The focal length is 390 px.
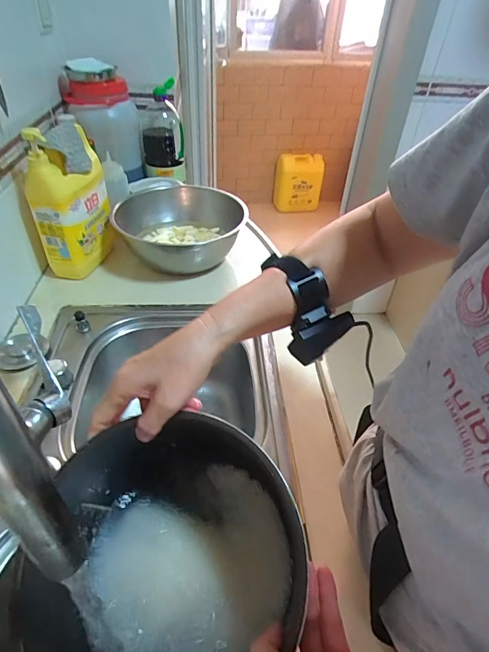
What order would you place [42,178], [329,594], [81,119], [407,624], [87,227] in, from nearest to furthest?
[329,594] → [407,624] → [42,178] → [87,227] → [81,119]

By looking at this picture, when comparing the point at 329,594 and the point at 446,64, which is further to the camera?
the point at 446,64

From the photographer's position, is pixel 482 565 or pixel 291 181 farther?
pixel 291 181

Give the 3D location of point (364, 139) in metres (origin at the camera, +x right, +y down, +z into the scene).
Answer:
(0.444, -0.692, 1.445)

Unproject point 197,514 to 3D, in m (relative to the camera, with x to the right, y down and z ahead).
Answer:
(-0.056, 0.221, 0.457)

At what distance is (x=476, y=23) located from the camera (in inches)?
47.03

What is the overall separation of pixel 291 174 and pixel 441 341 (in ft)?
7.574

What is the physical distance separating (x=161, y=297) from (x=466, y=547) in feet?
2.110

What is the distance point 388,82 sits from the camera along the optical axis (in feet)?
4.124

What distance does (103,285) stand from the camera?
77.3 centimetres

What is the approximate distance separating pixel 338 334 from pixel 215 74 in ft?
6.394

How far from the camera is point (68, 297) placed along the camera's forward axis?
29.37 inches

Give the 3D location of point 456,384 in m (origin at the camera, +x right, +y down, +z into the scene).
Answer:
(0.135, 0.038, 0.249)

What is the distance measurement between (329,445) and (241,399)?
1.574ft

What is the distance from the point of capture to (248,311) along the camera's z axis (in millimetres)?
351

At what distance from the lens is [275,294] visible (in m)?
0.363

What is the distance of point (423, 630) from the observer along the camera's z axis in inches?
12.29

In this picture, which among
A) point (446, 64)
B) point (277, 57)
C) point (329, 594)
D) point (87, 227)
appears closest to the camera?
point (329, 594)

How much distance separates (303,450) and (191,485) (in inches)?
6.69

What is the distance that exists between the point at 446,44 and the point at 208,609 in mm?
1556

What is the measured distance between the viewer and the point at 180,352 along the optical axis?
0.336 meters

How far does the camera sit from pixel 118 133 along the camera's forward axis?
921 mm

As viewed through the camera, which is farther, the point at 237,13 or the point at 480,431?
the point at 237,13
